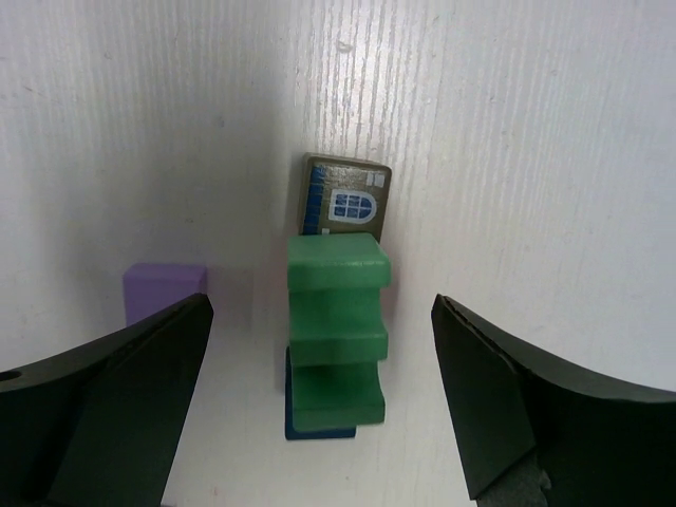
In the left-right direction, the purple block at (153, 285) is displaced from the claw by 66 millimetres to the left.
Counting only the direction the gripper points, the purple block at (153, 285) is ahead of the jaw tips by 11 millimetres.
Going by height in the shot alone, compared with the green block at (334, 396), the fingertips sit higher.
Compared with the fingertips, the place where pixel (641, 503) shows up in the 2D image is lower.
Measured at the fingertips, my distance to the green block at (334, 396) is 32 millimetres.
